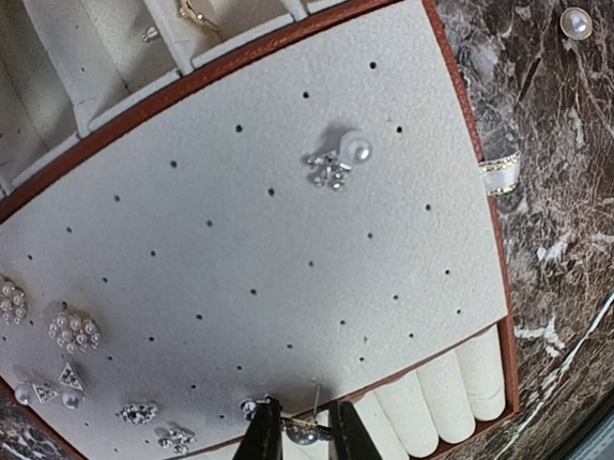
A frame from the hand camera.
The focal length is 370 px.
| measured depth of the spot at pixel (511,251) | 4.7 inches. |
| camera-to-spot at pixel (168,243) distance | 2.9 inches. |
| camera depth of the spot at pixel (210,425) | 3.7 inches. |
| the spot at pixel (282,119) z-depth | 2.7 inches. |
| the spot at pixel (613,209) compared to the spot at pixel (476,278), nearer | The spot at pixel (476,278). |
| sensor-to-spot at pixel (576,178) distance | 4.4 inches. |
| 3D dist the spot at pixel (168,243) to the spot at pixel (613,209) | 6.7 inches. |
